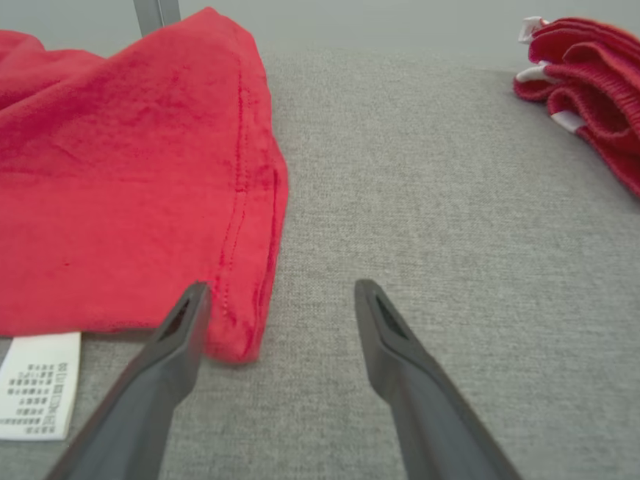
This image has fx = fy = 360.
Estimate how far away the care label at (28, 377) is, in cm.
11.1
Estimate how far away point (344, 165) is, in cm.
17.9
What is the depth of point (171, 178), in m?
0.16
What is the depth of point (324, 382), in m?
0.11
